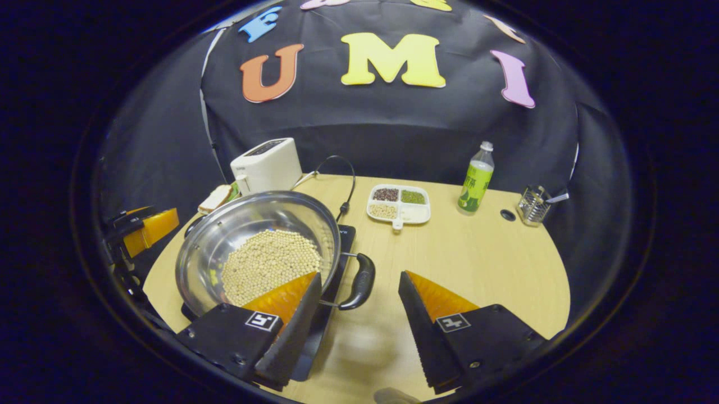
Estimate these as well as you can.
Checking: how far is the spot at 291,307 from the spot at 478,156 (cm)? Round it.
=> 46 cm
From where the camera is, is the spot at 325,181 the more distant one compared to the spot at 291,307?
=> Yes
How far into the scene is the spot at 268,171, counting from the camera (cm)? Round it.
=> 42 cm
What is the distance between the camera and the spot at 373,316 (cm)? Round it.
=> 23 cm
Tell me the distance from the viewpoint to the spot at 310,91. Answer in cm. Round it.
=> 51 cm
Estimate depth: the spot at 437,280. Answer in cm. Round it.
=> 28 cm
What's the depth to the spot at 478,156 (cm)? Round it.
=> 34 cm
